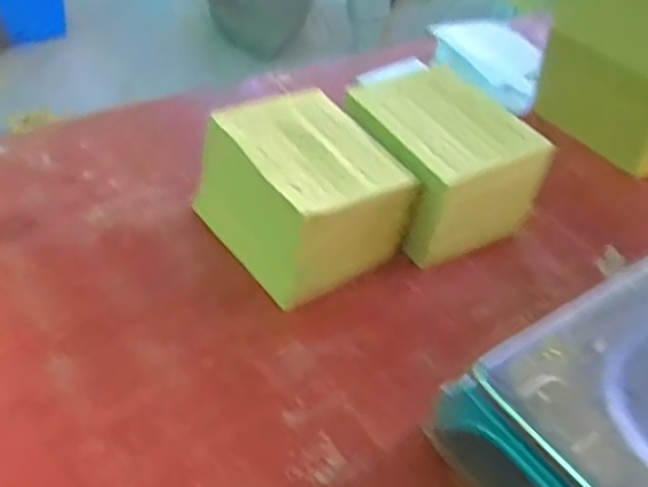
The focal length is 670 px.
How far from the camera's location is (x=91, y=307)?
0.55 metres

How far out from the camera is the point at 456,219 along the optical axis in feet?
1.84

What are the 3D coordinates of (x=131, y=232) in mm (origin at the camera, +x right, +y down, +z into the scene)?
(-175, -10, 611)

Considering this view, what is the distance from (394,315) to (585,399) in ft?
0.65

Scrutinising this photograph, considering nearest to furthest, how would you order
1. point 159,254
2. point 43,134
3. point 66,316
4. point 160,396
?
point 160,396 → point 66,316 → point 159,254 → point 43,134

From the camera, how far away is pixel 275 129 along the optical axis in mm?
573

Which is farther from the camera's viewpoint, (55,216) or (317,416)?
(55,216)

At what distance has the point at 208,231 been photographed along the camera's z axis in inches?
24.39

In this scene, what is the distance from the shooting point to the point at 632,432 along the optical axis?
15.15 inches

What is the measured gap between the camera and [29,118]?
208.7cm

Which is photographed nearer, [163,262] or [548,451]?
[548,451]

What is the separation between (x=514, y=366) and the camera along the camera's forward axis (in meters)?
0.41

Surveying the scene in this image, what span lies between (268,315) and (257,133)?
0.503 feet

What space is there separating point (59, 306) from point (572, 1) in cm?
59.6

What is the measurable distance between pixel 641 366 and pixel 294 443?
235 millimetres

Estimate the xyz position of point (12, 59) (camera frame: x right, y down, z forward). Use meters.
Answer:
(-1.083, -0.640, 2.331)

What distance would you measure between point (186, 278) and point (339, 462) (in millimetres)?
210

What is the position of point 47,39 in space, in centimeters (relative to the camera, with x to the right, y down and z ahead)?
(-97.6, -72.1, 237.2)

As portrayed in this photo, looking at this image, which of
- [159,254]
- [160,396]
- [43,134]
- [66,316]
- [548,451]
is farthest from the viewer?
[43,134]

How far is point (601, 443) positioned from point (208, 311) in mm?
311

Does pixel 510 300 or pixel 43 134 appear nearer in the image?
pixel 510 300

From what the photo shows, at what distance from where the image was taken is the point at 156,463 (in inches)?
17.92

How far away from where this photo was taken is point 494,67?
830mm
